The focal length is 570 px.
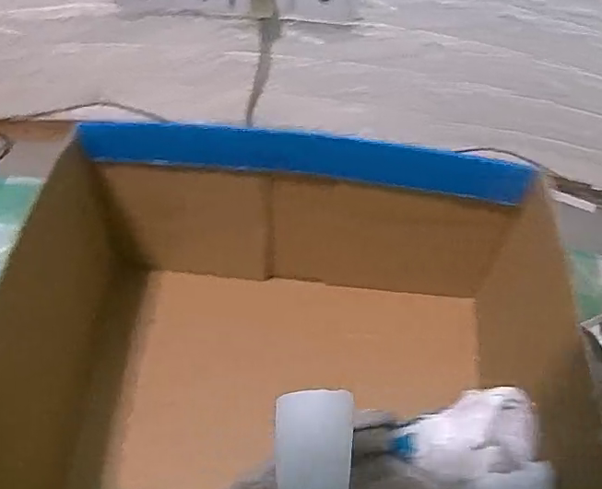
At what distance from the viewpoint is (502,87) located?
83.0 centimetres

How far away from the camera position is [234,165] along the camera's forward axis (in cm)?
26.7

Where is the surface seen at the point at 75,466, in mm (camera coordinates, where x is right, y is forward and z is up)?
(-115, 252, -107)

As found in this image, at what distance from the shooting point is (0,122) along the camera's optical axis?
3.045 ft

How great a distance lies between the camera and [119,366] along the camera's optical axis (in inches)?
11.47

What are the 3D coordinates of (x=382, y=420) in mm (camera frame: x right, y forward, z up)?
(30, 201, -65)

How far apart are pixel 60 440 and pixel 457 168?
22.7cm

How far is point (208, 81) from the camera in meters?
0.872

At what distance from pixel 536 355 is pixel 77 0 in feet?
2.637

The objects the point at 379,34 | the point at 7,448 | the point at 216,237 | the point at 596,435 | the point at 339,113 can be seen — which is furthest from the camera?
the point at 339,113

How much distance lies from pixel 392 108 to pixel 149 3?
1.334 ft

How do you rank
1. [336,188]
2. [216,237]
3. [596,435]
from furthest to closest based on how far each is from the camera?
[216,237], [336,188], [596,435]

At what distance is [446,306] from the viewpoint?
32.8 cm

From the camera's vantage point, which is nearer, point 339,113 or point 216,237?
point 216,237

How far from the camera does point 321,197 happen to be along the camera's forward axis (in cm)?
27.9

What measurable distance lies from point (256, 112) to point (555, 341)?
0.767 m

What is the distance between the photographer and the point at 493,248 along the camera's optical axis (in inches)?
11.54

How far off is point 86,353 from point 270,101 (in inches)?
26.88

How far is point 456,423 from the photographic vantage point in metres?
0.205

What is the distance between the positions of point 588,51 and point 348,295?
672mm

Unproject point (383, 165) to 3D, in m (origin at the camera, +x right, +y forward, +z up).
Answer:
(0.037, 0.258, 0.037)

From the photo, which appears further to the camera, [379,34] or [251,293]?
[379,34]

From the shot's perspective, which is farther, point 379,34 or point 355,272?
point 379,34
